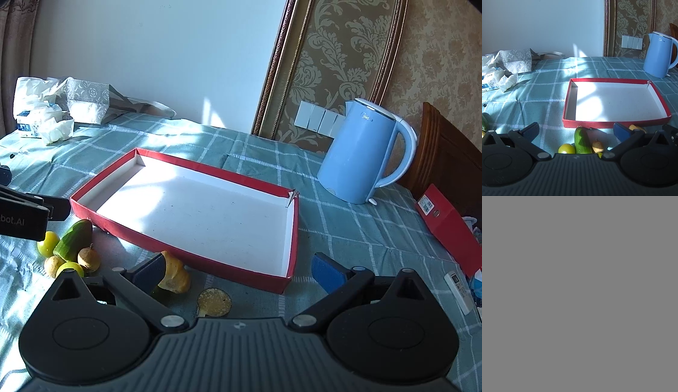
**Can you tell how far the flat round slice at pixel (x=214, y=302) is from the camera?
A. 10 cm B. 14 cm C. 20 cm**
C

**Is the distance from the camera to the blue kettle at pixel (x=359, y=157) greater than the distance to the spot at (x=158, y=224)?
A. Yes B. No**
A

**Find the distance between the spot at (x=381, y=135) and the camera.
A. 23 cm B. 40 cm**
B

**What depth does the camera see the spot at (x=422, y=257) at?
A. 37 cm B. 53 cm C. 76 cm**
A

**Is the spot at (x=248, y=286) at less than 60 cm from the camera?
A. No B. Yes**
B

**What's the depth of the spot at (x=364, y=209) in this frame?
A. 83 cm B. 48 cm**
B

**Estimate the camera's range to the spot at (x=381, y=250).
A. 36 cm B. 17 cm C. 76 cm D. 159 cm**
A

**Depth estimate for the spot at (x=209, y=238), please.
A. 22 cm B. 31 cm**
B

